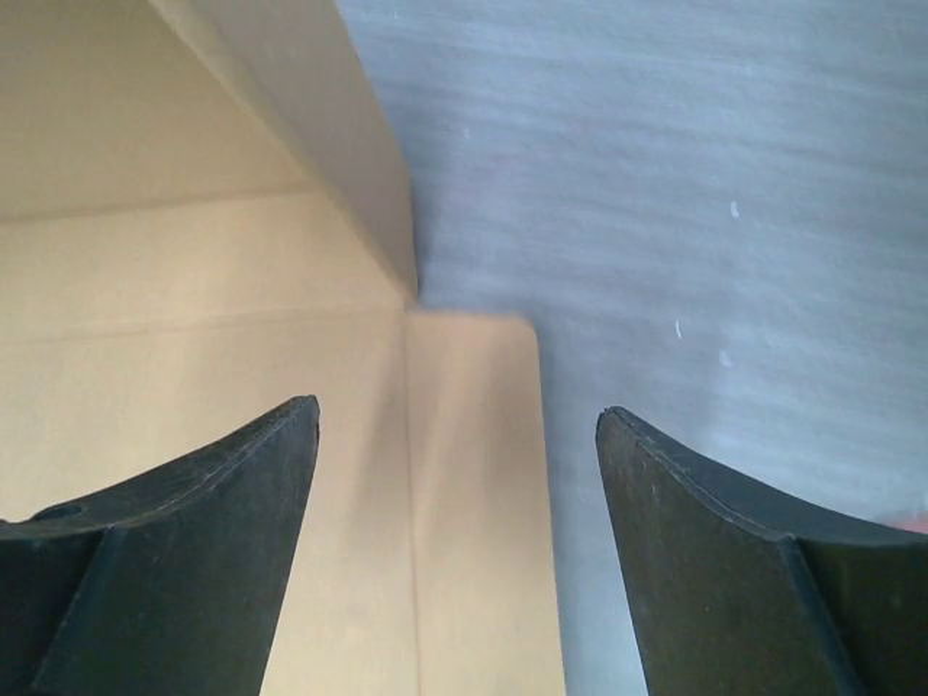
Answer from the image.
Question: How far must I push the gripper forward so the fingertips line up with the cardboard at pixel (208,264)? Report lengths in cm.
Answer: 11.0 centimeters.

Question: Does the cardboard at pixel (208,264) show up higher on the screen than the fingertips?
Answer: Yes.

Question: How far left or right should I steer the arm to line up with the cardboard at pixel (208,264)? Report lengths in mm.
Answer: 115 millimeters left.

